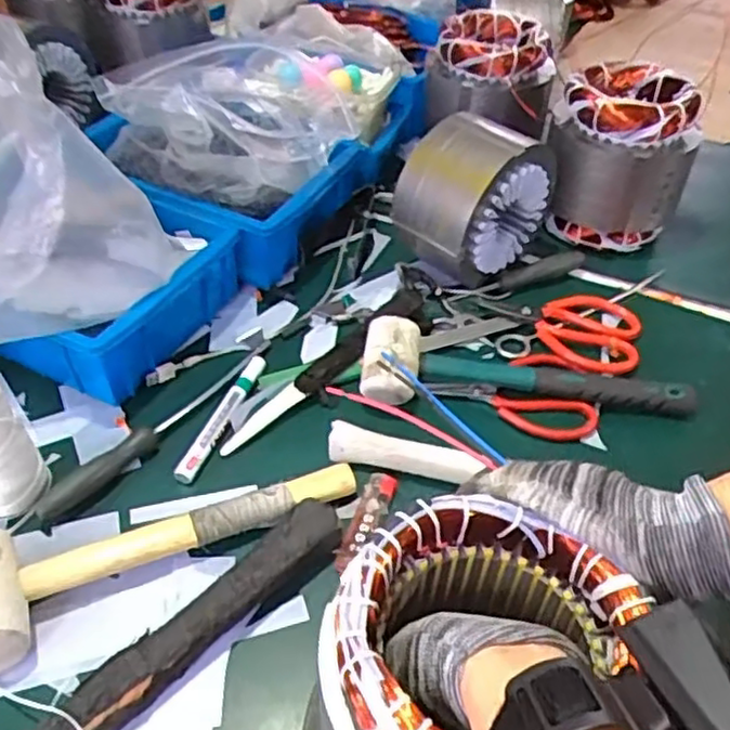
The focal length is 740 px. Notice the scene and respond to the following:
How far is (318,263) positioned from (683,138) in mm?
379

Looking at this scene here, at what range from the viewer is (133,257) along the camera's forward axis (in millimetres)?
656

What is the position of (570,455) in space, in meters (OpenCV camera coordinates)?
(0.189, 0.083, 0.679)

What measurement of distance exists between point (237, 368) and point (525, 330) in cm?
27.2

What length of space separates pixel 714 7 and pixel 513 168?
1108mm

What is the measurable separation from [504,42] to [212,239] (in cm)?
45.0

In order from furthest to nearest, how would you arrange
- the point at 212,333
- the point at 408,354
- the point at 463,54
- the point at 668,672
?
the point at 463,54 → the point at 212,333 → the point at 408,354 → the point at 668,672

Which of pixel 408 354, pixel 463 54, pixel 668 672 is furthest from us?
pixel 463 54

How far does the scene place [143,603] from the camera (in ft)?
1.704

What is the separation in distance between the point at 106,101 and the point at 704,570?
2.057 ft

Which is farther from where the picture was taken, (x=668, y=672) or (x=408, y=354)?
(x=408, y=354)

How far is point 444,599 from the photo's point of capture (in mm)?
418

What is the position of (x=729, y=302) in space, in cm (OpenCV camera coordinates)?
(37.3, -6.4, 75.5)

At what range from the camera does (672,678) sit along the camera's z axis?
0.274 metres

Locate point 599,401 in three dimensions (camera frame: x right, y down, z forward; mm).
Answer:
(203, 31, 638)

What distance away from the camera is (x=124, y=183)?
58.7 cm

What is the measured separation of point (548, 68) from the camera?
827mm

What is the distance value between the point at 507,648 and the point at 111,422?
1.400 feet

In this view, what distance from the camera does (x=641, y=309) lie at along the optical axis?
2.402 feet

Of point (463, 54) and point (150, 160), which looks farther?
point (463, 54)

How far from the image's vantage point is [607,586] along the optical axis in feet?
1.139

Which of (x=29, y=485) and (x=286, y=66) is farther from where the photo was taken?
(x=286, y=66)

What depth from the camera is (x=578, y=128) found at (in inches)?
29.37
